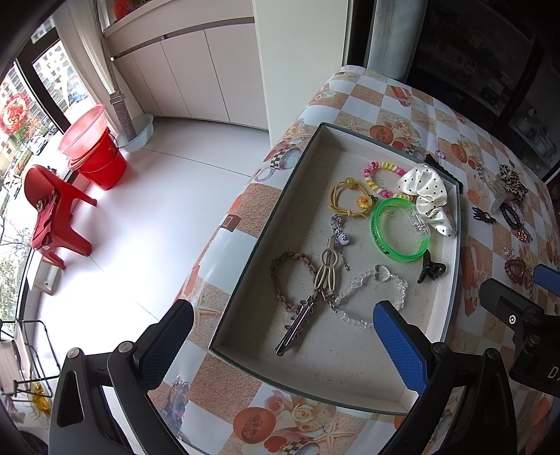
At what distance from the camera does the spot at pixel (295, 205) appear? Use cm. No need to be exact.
24 centimeters

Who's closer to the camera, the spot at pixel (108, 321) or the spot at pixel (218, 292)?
the spot at pixel (218, 292)

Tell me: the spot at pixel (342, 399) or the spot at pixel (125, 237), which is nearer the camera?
the spot at pixel (342, 399)

